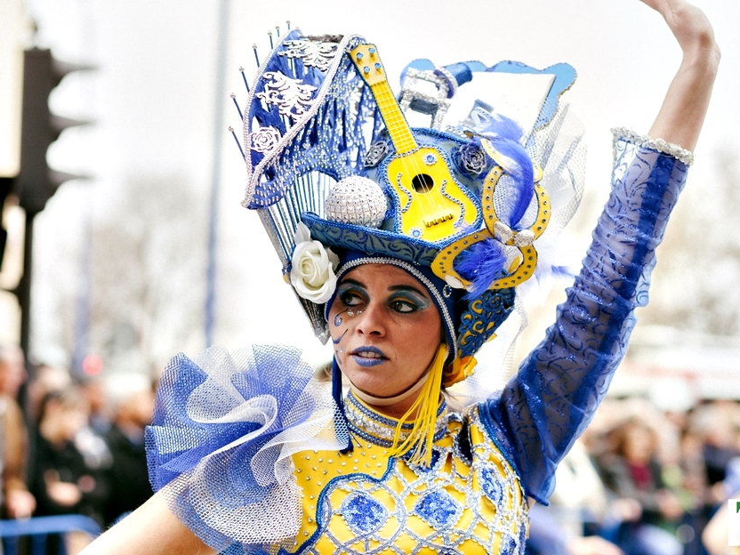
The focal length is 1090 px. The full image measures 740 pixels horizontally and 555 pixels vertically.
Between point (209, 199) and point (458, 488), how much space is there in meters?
9.52

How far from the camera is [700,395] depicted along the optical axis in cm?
1508

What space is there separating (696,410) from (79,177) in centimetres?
572

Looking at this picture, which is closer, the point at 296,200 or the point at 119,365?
the point at 296,200

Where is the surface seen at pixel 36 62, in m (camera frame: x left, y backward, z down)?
(1.89, -6.16, -1.21)

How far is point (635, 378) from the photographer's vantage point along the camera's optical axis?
18316mm

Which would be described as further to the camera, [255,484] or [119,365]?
[119,365]

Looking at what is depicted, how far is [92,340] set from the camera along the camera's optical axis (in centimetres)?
3046

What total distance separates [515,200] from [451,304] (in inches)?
9.5

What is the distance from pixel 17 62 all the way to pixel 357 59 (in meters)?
23.4

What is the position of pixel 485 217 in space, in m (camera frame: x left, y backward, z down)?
(-0.22, -2.12, -0.12)

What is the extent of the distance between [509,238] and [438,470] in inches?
19.4

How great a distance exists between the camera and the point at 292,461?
2131mm

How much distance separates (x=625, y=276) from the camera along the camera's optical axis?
88.3 inches

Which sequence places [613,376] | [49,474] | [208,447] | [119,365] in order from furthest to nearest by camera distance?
[119,365] > [49,474] > [613,376] > [208,447]

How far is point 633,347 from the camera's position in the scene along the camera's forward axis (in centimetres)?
2102

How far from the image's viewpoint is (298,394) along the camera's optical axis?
6.95 feet

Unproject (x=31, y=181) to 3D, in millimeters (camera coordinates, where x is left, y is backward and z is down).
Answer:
(1935, -6241, -547)

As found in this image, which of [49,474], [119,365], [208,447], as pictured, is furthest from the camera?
[119,365]

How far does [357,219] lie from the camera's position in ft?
6.79

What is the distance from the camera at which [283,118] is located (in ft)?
6.95

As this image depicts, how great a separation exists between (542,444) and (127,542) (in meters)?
0.91
